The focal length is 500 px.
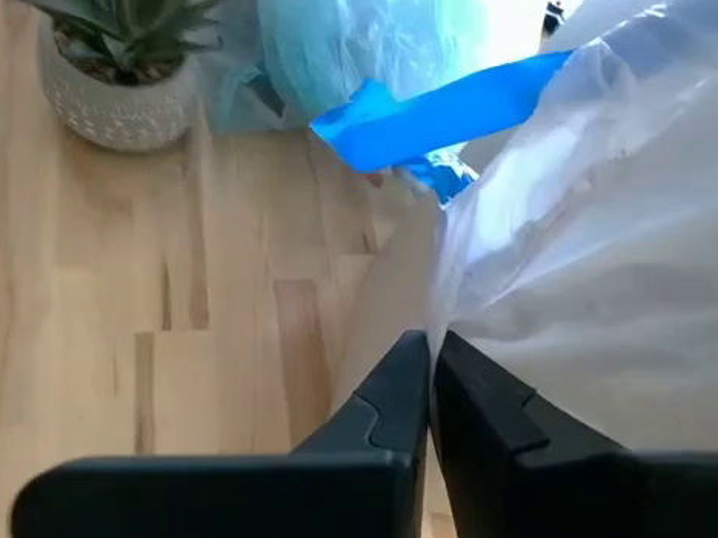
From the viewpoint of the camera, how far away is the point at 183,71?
31.1 cm

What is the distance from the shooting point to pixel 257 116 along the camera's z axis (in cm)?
38.3

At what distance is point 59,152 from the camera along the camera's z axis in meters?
0.327

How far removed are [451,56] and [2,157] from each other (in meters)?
0.284

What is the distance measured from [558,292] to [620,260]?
1.9 cm

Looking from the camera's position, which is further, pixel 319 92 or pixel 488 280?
pixel 319 92

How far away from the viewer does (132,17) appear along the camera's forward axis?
284mm

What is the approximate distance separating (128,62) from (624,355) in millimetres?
296

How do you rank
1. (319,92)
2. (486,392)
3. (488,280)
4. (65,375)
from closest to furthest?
(486,392), (488,280), (65,375), (319,92)

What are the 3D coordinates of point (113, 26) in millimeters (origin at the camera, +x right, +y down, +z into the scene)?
(-135, -134, 280)

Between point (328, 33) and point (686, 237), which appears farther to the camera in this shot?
point (328, 33)

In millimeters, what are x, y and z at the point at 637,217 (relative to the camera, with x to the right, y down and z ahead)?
(77, -14, 132)

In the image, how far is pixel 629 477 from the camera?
3.6 centimetres

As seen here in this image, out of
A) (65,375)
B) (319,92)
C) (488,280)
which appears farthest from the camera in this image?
(319,92)

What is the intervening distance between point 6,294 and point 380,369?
11.04 inches

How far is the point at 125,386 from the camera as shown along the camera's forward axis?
0.940 feet

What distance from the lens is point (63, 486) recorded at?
34 millimetres

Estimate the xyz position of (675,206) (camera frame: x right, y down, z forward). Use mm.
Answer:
(88, -17, 132)

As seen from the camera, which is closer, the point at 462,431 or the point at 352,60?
the point at 462,431

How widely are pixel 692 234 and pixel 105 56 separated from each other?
30.7cm

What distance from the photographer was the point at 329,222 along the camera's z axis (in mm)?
387

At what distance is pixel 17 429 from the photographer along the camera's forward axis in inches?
10.22

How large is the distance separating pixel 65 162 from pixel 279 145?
5.78 inches
